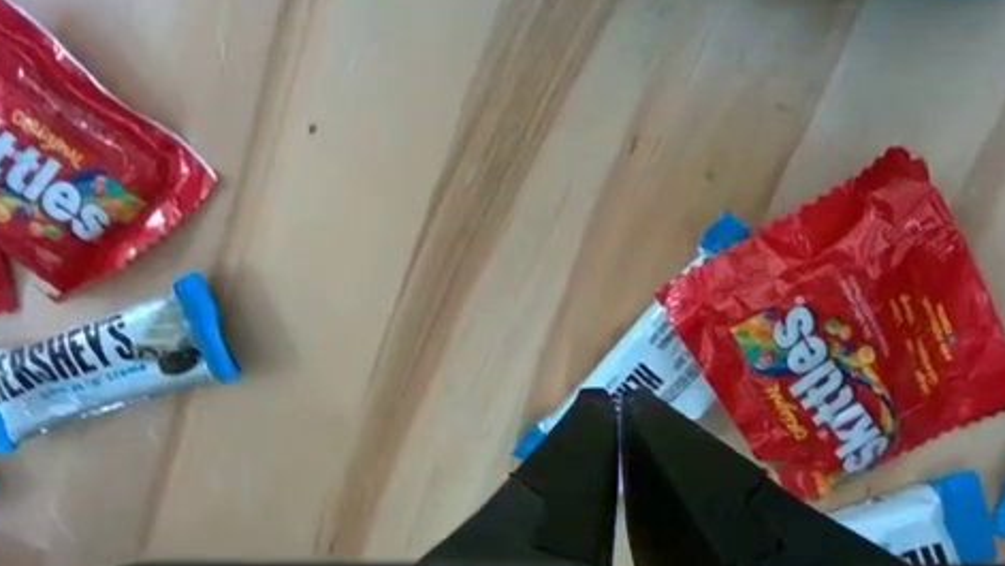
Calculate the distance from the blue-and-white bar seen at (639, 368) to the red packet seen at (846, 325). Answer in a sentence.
That's roughly 54 millimetres.
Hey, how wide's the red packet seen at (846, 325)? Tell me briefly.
Something like 73 millimetres.
